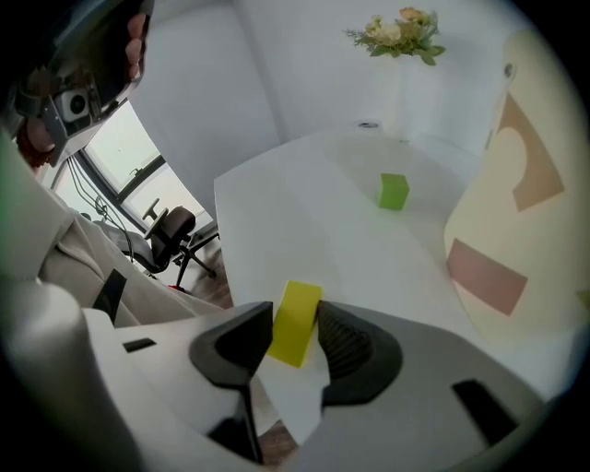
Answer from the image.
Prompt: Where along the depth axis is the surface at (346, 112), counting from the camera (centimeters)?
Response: Around 47.0 centimeters.

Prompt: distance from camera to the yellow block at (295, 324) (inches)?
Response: Around 4.2 inches.

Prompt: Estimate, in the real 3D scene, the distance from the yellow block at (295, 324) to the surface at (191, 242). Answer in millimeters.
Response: Around 1466 millimeters.

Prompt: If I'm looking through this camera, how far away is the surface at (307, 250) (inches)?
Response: Around 5.6 inches.

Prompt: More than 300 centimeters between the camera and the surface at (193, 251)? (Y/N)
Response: N.

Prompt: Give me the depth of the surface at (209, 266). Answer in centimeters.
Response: Around 112.2 centimeters.

